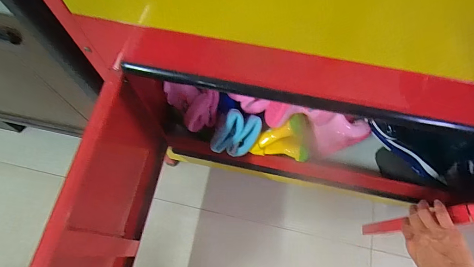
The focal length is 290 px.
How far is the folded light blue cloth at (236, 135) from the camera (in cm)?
76.5
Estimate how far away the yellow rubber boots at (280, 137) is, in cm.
76.8
